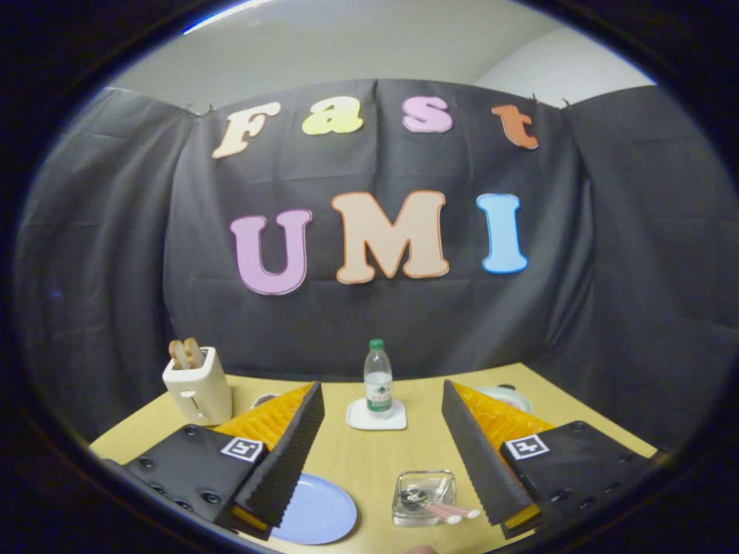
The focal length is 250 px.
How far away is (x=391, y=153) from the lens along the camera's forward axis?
0.748 m

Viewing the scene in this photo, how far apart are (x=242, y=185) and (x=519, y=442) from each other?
3.230 ft

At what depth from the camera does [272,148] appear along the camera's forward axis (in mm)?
767

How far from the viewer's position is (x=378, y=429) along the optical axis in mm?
454

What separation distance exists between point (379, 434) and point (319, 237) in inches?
25.04

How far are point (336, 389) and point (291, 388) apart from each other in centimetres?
14.1

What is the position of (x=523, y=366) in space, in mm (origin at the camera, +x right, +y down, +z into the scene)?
(500, 334, 662)

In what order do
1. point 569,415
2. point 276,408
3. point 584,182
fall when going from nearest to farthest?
point 276,408, point 569,415, point 584,182

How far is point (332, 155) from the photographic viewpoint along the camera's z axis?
0.757 m

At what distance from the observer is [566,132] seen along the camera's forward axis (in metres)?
0.659

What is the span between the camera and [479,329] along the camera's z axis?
28.79 inches

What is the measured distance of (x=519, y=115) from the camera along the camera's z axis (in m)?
0.715

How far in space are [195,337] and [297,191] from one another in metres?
0.724

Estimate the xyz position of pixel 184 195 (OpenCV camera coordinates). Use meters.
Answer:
(-0.768, -0.389, 0.774)

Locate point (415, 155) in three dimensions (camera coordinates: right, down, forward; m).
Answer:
(0.144, -0.472, 0.744)

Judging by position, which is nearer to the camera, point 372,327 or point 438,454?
point 438,454

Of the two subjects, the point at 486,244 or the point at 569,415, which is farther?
the point at 486,244

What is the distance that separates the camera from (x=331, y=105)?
76.1 centimetres

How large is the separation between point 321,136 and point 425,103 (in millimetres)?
437

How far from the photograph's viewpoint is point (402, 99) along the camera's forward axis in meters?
0.740

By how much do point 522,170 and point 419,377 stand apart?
0.919 metres

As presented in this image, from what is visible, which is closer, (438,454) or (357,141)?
(438,454)

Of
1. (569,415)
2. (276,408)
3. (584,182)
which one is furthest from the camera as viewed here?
(584,182)
